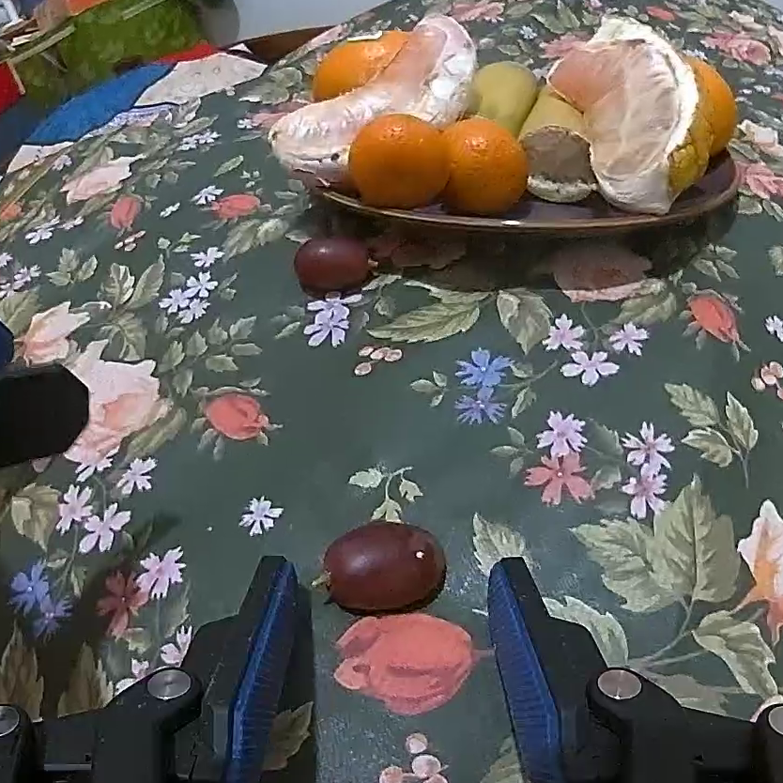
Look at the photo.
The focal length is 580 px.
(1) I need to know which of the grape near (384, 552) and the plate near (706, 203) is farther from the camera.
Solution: plate
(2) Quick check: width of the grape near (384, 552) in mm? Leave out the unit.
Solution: 27
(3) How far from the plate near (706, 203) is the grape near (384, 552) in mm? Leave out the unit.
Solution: 161
